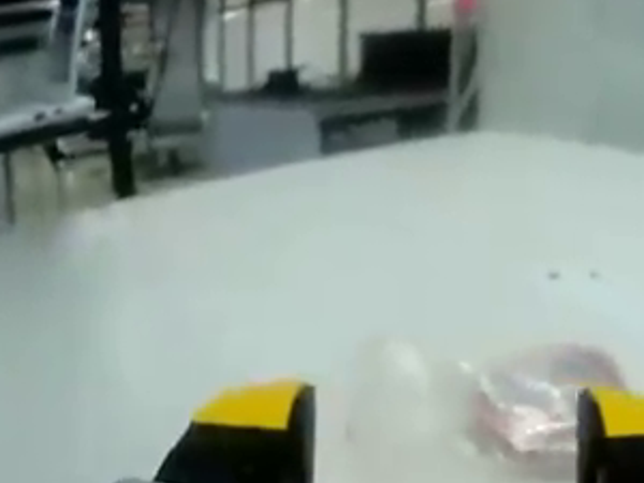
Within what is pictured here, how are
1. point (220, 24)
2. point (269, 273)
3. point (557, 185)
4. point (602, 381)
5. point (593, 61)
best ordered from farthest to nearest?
point (220, 24) > point (593, 61) > point (557, 185) > point (269, 273) > point (602, 381)

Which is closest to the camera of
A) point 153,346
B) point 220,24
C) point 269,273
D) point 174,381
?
point 174,381

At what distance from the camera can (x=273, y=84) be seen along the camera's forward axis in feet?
8.181

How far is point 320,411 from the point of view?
206 millimetres

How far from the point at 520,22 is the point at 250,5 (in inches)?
147.87

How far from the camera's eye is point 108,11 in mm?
548

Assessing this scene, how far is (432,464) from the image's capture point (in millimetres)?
167

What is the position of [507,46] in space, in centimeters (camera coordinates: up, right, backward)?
(111.2, 102.7, -225.9)

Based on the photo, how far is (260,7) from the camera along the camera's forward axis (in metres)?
4.810

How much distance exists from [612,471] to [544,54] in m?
2.592

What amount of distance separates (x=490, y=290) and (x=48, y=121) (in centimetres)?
46.2

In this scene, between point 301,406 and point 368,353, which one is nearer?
point 301,406

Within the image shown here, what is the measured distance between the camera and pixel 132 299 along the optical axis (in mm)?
319

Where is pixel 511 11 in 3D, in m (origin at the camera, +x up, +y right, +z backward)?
(1.302, 1.033, -2.173)

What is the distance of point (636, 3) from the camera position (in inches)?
66.77

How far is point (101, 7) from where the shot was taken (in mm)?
544

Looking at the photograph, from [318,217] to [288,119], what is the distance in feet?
5.797

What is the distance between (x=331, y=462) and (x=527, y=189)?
1.511 feet

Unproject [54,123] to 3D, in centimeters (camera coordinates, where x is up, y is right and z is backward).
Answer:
(11.4, -30.4, -43.1)

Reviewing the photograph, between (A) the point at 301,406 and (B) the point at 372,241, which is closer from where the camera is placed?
(A) the point at 301,406

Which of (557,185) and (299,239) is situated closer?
(299,239)

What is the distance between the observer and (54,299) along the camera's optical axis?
318 millimetres

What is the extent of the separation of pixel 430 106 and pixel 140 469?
2.628m
